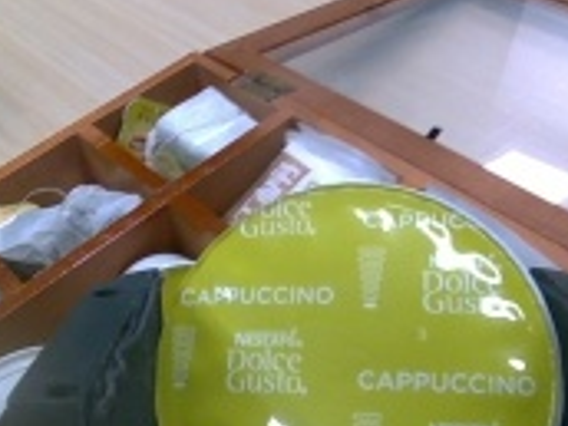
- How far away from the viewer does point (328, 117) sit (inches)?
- 11.4 in
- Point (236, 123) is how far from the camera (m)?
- 0.305 m
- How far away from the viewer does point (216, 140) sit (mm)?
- 297 mm
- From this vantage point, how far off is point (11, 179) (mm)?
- 290 mm
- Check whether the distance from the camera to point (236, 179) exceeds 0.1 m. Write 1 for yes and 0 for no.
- 1
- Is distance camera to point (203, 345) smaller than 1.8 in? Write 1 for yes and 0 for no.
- 0
